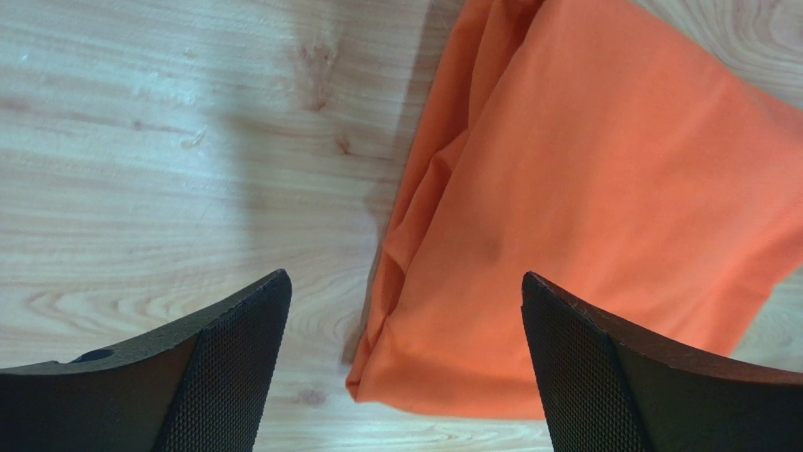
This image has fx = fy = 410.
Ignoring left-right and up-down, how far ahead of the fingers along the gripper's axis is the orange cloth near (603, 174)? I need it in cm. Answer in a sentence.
Measured along the approach axis, the fingertips are short of the orange cloth near (603, 174) by 6.1 cm.
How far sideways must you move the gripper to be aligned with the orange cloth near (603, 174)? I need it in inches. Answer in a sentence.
I need to move sideways to line up with the orange cloth near (603, 174), and the move is 3.6 in right.
